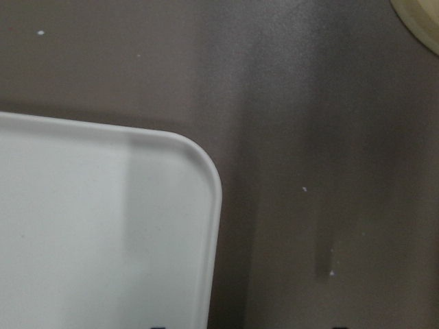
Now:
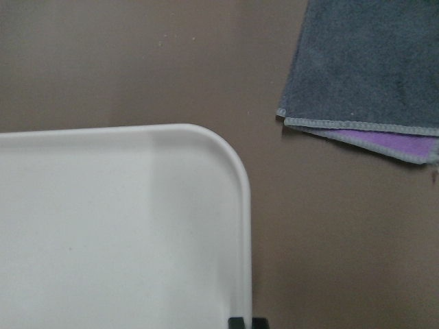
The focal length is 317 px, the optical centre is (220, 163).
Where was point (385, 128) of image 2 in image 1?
out of view
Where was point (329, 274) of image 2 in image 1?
out of view
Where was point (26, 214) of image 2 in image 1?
out of view
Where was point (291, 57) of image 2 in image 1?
out of view
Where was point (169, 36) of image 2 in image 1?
out of view
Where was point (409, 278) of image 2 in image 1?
out of view
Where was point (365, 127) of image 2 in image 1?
out of view
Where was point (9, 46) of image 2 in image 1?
out of view
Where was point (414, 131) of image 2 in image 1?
out of view
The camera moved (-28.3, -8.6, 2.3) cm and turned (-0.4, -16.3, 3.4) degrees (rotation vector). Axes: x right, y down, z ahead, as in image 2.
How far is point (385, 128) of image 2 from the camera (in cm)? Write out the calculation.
Same point in image 1: out of view, so can't triangulate
Depth ≈ 22.1 cm
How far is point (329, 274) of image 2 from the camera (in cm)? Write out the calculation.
Same point in image 1: out of view, so can't triangulate
Depth ≈ 24.3 cm
